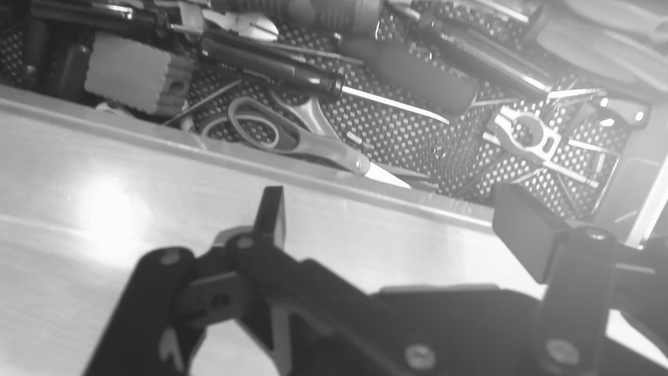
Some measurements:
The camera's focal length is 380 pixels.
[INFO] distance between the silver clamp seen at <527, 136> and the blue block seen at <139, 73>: 0.302 meters.
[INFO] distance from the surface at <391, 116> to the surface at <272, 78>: 0.100 meters.
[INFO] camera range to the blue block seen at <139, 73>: 0.274 meters.
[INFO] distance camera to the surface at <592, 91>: 0.309 meters.
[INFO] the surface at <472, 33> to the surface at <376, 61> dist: 0.075 meters.
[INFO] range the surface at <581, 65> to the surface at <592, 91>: 0.026 meters.
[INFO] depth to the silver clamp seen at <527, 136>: 0.312 meters.
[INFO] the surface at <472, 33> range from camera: 0.290 meters.
